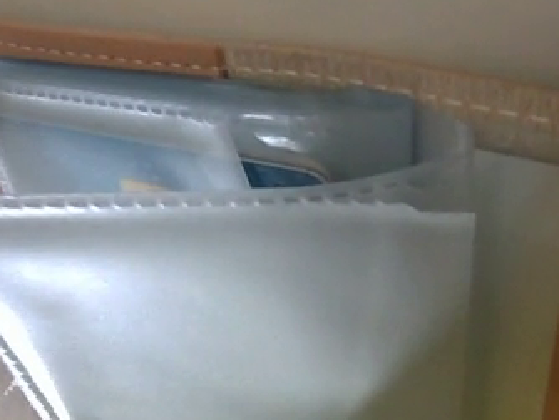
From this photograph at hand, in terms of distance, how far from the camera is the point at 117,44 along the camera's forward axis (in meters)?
0.09

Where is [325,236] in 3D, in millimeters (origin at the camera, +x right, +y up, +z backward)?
(5, -3, -70)

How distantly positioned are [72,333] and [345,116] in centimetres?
5.4

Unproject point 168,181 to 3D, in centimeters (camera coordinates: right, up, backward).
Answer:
(-1.3, 0.3, -8.3)

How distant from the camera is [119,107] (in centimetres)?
8.3

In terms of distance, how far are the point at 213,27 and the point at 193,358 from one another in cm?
4.2

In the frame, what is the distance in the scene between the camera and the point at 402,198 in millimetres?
66

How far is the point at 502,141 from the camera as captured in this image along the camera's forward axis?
0.06m

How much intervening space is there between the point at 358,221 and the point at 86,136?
40mm

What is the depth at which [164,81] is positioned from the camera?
3.20 inches

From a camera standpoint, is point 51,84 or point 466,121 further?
point 51,84

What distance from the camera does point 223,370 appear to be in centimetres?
8.8

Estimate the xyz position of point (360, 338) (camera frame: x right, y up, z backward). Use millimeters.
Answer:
(9, -15, -75)

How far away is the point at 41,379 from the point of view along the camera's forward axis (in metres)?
0.11

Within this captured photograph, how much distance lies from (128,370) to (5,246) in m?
0.02

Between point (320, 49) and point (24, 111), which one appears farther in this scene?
point (24, 111)

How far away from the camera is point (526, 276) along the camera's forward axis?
67 mm

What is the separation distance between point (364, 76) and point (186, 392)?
0.05 m

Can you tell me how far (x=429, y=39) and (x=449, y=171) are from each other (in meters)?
0.01

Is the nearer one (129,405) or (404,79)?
(404,79)

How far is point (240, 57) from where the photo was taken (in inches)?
3.12
